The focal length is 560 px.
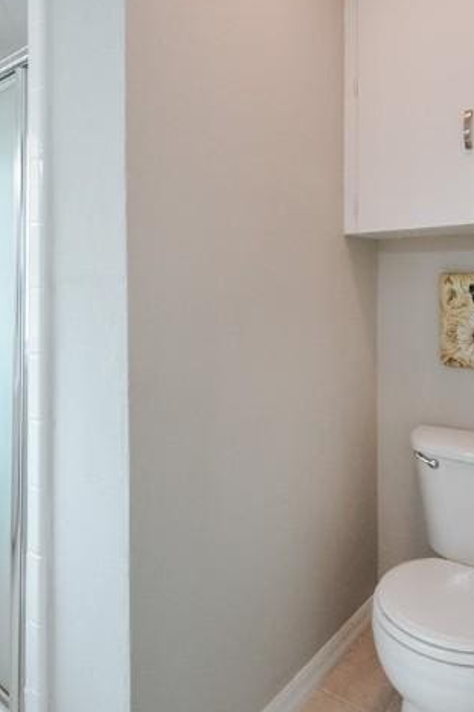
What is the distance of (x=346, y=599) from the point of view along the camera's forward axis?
220 cm

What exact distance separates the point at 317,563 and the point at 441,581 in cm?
39

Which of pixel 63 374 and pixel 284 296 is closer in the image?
pixel 63 374

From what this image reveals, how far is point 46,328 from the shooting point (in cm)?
133

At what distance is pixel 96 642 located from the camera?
1335mm

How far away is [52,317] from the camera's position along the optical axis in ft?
4.37

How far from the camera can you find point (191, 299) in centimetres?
135

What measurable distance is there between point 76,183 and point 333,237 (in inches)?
38.7

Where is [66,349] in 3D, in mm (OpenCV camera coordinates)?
(-407, -18, 1310)

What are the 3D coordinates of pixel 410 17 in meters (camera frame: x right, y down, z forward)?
(0.57, -1.11, 1.74)

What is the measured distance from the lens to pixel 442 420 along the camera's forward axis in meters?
2.18

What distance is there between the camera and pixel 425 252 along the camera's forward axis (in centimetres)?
214

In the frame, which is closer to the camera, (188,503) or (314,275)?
(188,503)

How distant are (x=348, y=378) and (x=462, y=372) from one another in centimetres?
42

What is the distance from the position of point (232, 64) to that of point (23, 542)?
140cm

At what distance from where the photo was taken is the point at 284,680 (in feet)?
6.09

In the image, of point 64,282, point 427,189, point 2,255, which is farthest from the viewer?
point 427,189

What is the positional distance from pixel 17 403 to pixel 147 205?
0.70 m

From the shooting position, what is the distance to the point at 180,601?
141 cm

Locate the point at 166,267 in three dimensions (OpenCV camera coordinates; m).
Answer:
(-0.16, -0.21, 1.26)

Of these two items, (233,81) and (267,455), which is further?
(267,455)

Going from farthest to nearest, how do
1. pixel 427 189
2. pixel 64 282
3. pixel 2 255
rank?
pixel 427 189 > pixel 2 255 > pixel 64 282

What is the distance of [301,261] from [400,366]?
2.40 feet
